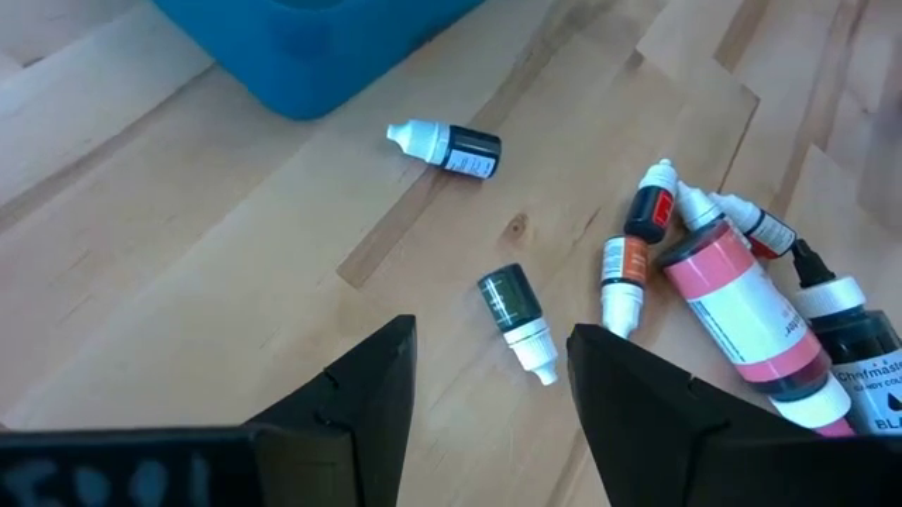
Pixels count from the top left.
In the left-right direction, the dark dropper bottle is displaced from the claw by 1.2 centimetres right.
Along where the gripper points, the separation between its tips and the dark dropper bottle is 6.3 centimetres.
